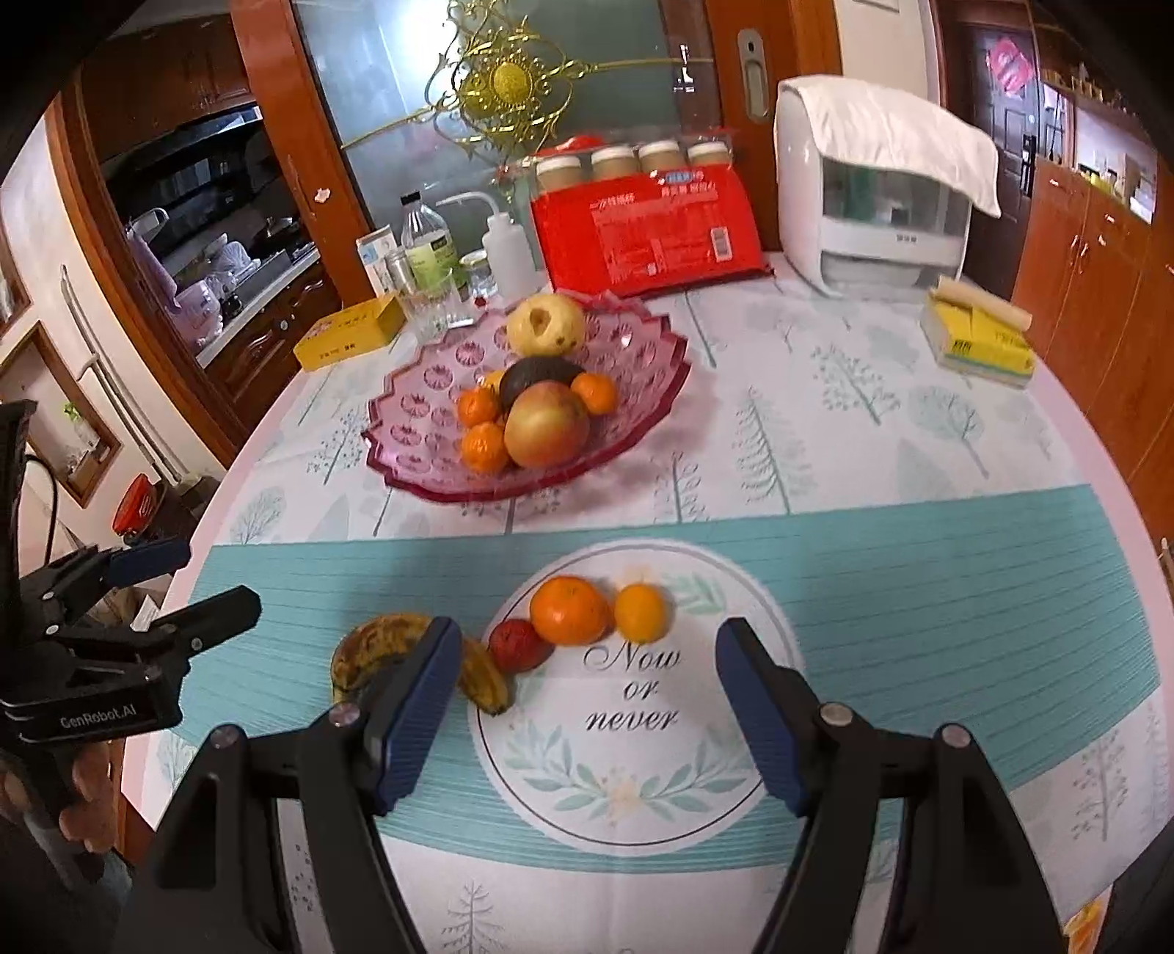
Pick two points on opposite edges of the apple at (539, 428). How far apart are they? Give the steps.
Physical size ≈ 6.5 cm
Endpoints: (506, 445), (584, 406)
Size in the image = √((584 − 506)² + (445 − 406)²) = 87 px
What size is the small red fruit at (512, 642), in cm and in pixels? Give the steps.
Physical size ≈ 3.4 cm
Endpoints: (496, 626), (535, 667)
Size in the image = √((535 − 496)² + (667 − 626)²) = 57 px
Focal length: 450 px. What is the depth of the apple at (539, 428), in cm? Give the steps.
Distance = focal length × physical size ÷ size in the image = 450 × 6.5 ÷ 87 = 33.6 cm
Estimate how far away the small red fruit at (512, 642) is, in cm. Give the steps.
Distance = focal length × physical size ÷ size in the image = 450 × 3.4 ÷ 57 = 26.8 cm
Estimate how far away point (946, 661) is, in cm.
20.7
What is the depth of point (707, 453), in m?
0.35
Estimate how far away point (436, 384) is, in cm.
41.5
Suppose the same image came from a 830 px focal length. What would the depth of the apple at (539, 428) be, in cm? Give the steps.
Distance = focal length × physical size ÷ size in the image = 830 × 6.5 ÷ 87 = 62.0 cm
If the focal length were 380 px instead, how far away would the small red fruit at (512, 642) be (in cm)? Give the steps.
Distance = focal length × physical size ÷ size in the image = 380 × 3.4 ÷ 57 = 22.7 cm
